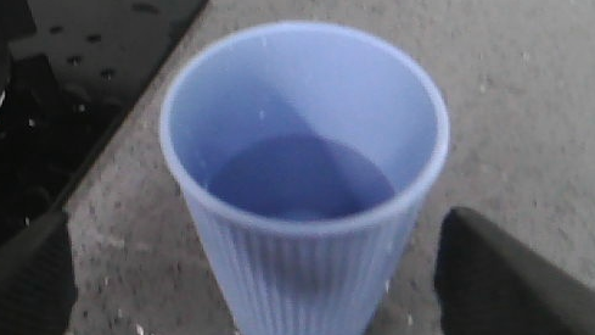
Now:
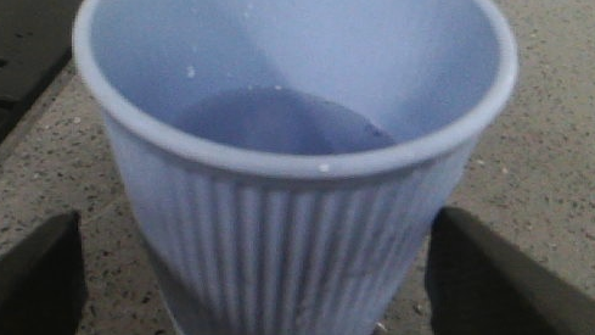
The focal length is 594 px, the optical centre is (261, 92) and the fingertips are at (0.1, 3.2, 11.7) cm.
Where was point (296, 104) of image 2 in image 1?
[322, 149]
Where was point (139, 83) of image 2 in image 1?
[205, 135]
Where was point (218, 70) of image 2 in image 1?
[265, 121]
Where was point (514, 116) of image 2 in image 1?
[520, 128]
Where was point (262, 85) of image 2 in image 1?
[298, 132]
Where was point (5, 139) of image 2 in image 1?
[116, 133]
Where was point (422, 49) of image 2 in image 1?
[398, 117]
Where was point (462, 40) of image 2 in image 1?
[420, 115]
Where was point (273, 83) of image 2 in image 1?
[305, 131]
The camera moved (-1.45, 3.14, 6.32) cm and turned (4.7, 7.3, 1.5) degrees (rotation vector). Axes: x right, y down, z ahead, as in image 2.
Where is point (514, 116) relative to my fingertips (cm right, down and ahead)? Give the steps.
Match in image 1: (520, 128)
Lens distortion: small
Corrected for the turn = (520, 128) rotated by (-4.7, -7.3, -1.5) degrees = (437, 169)
Shift in x = 437 − 514 = -77 px
Pixels from centre = 437 − 261 = 176 px
Depth = (focal length × move right − pixels from centre × move ahead) ÷ shift = (594 × (-1.45) − 176 × 6.32) ÷ (-77) = (-861.3 − 1112.32) ÷ (-77) = -1973.62 ÷ (-77) = 25.6 cm
Right of the camera = (x − centre x) × depth ÷ focal length = (514 − 261) × 25.6 ÷ 594 = 10.9 cm
Down from the camera = (y − centre y) × depth ÷ focal length = (116 − 92) × 25.6 ÷ 594 = 1.0 cm
From the fingertips = (right, down, depth) − fingertips = (10.9, 1.0, 25.6) − (0.1, 3.2, 11.7) = (10.8, -2.2, 13.9) cm
Would the fingertips close on that exact spot? no
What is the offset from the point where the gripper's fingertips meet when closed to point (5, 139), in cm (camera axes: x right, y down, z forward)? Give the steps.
Match in image 1: (116, 133)
Lens distortion: small
Corrected for the turn = (116, 133) rotated by (-4.7, -7.3, -1.5) degrees = (33, 190)
Shift in y = 190 − 139 = 51 px
Pixels from centre = 190 − 92 = 98 px
Depth = (focal length × move down − pixels from centre × move ahead) ÷ shift = (594 × 3.14 − 98 × 6.32) ÷ 51 = (1865.16 − 619.36) ÷ 51 = 1245.8 ÷ 51 = 24.4 cm
Right of the camera = (x − centre x) × depth ÷ focal length = (5 − 261) × 24.4 ÷ 594 = -10.5 cm
Down from the camera = (y − centre y) × depth ÷ focal length = (139 − 92) × 24.4 ÷ 594 = 1.9 cm
From the fingertips = (right, down, depth) − fingertips = (-10.5, 1.9, 24.4) − (0.1, 3.2, 11.7) = (-10.6, -1.3, 12.7) cm
Would the fingertips close on that exact spot? no
